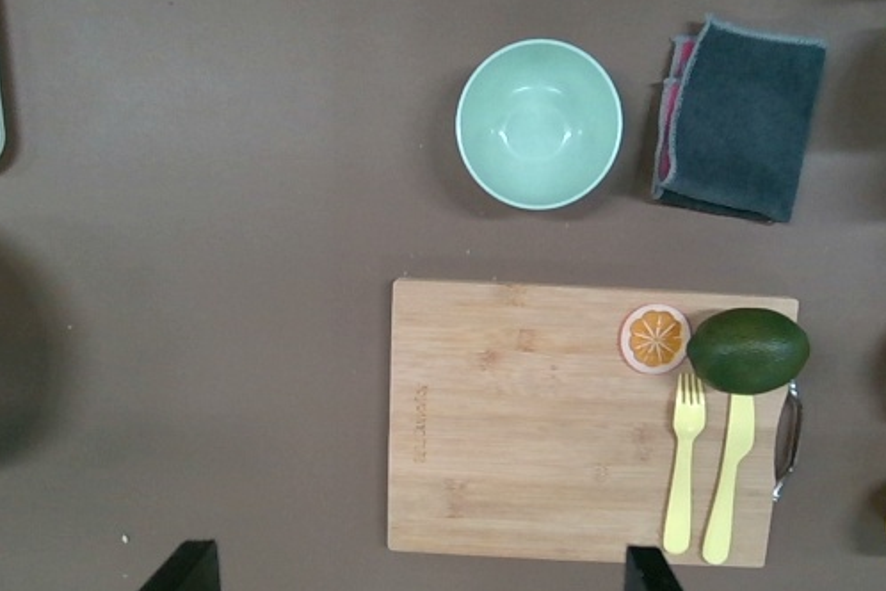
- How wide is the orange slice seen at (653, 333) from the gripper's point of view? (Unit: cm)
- Just about 5.4 centimetres.
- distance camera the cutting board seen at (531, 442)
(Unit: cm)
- The depth is 57.8 centimetres.
